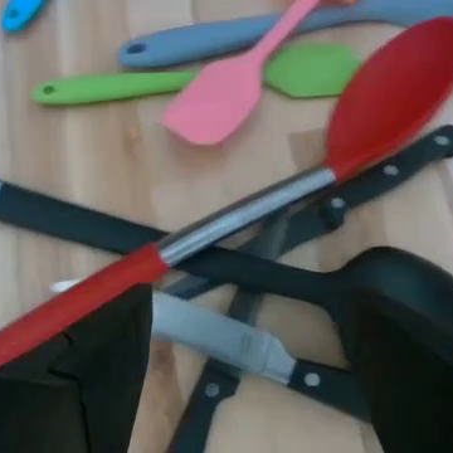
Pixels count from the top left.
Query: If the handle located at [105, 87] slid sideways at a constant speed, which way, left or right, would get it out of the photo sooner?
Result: Left.
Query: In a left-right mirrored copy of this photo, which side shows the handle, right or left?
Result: Right.
